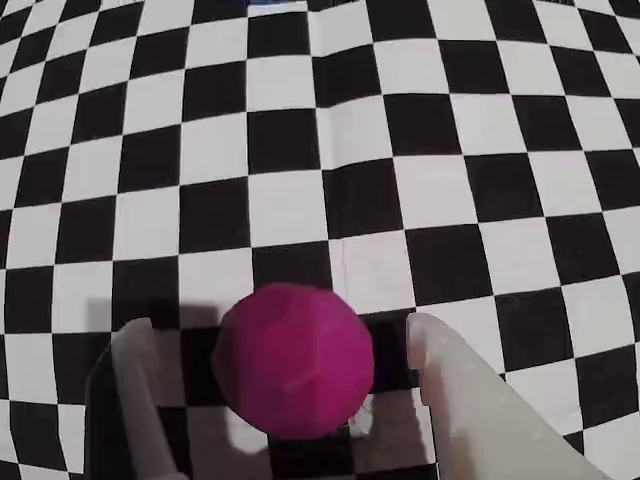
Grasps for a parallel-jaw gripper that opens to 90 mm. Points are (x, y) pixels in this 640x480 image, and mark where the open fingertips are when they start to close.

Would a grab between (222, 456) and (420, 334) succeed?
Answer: Yes

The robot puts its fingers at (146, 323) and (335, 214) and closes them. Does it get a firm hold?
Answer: No

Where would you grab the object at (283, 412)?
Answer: [[210, 439], [389, 288]]

